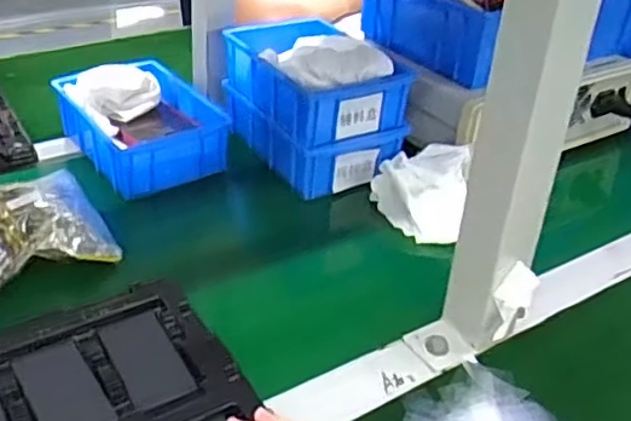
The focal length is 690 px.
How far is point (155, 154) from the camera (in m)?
0.763
